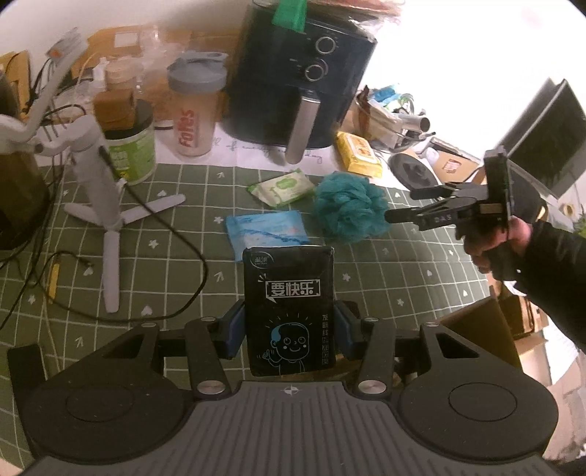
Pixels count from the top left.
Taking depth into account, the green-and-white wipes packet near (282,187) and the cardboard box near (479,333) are 15 inches apart.
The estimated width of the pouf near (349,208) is 5 inches.
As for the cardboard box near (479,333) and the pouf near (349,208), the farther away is the pouf.
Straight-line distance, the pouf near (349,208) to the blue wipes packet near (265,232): 5 inches.
